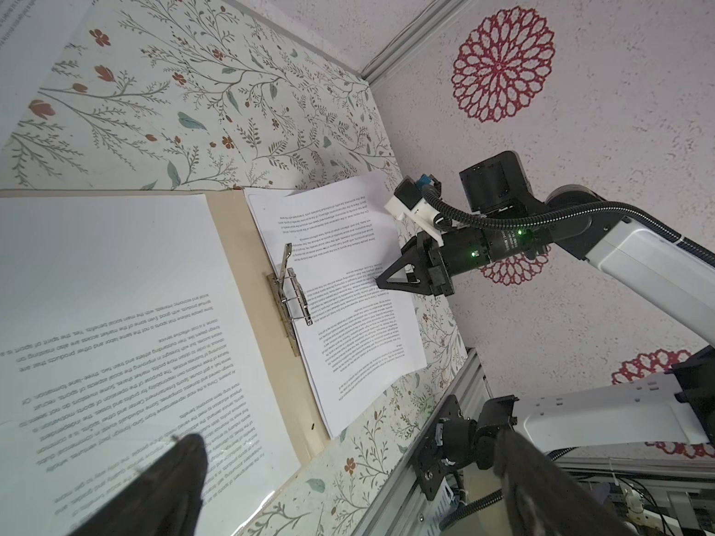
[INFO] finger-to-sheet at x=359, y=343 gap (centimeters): 38
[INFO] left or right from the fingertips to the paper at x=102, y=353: left
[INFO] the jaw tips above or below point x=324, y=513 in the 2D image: above
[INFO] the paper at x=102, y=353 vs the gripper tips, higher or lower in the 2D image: higher
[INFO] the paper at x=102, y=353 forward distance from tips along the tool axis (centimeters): 13
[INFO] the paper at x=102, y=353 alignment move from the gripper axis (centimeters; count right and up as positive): [-20, -7]
